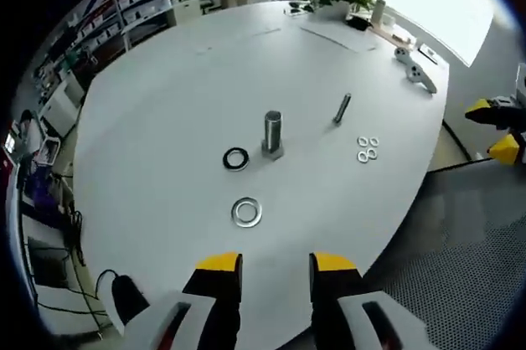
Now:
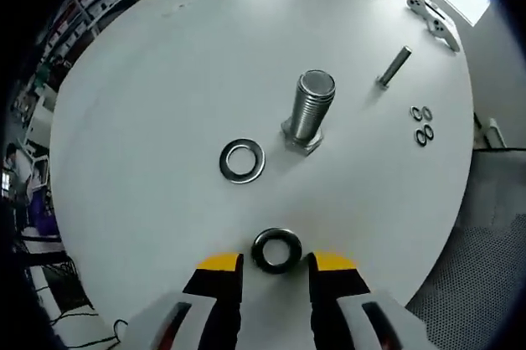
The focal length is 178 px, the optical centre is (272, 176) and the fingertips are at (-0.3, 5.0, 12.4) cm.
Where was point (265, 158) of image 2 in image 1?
[249, 159]
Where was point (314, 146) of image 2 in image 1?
[278, 155]
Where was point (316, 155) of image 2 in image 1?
[279, 161]
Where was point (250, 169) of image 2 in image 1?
[239, 164]
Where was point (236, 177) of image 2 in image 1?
[230, 167]
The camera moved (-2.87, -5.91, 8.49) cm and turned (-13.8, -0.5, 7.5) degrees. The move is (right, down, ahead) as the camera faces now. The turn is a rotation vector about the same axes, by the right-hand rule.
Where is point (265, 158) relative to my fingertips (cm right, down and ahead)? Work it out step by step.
Match in image 1: (249, 159)
Lens distortion: small
Without the rotation = (249, 159) rotated by (13.8, 0.5, -7.5) degrees = (244, 117)
Parallax in y = 117 - 158 = -41 px
Pixels from centre = 117 - 176 = -59 px
Depth = (focal length * move down - pixels from centre * move ahead) / parallax = (178 * (-5.91) - (-59) * 8.49) / (-41) = (-1051.98 - (-500.91)) / (-41) = -551.07 / (-41) = 13.4 cm
Right of the camera = (x - centre x) * depth / focal length = (265 - 272) * 13.4 / 178 = -0.5 cm
Down from the camera = (y - centre y) * depth / focal length = (158 - 176) * 13.4 / 178 = -1.4 cm
From the fingertips = (right, down, depth) - fingertips = (-0.5, -1.4, 13.4) - (-0.3, 5.0, 12.4) = (-0.2, -6.4, 1.0) cm
Is that point where the fingertips would close? no
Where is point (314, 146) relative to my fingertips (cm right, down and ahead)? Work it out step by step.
Match in image 1: (278, 155)
Lens distortion: small
Without the rotation = (278, 155) rotated by (13.8, 0.5, -7.5) degrees = (274, 109)
Parallax in x = 274 - 314 = -40 px
Pixels from centre = 274 - 272 = 2 px
Depth = (focal length * move right - pixels from centre * move ahead) / parallax = (178 * (-2.87) - 2 * 8.49) / (-40) = (-510.86 - 16.98) / (-40) = -527.84 / (-40) = 13.2 cm
Right of the camera = (x - centre x) * depth / focal length = (314 - 272) * 13.2 / 178 = 3.1 cm
Down from the camera = (y - centre y) * depth / focal length = (146 - 176) * 13.2 / 178 = -2.2 cm
From the fingertips = (right, down, depth) - fingertips = (3.1, -2.2, 13.2) - (-0.3, 5.0, 12.4) = (3.4, -7.2, 0.8) cm
Is that point where the fingertips would close? no
